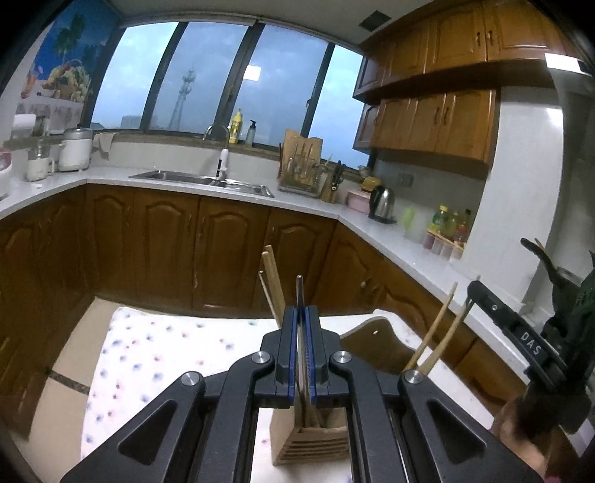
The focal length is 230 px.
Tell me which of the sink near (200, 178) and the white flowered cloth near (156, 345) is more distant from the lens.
sink
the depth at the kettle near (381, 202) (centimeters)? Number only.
134.9
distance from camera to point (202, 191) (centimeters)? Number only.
97.7
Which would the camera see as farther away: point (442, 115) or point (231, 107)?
point (231, 107)
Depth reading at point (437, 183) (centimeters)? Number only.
122.7
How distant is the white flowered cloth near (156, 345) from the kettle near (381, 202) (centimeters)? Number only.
137.1
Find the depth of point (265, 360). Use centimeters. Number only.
7.7
